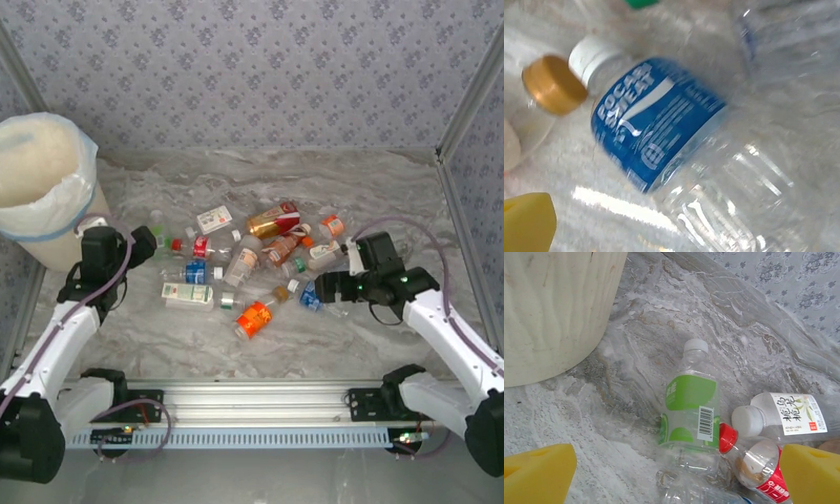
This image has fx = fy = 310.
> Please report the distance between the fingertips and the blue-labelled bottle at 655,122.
6 centimetres
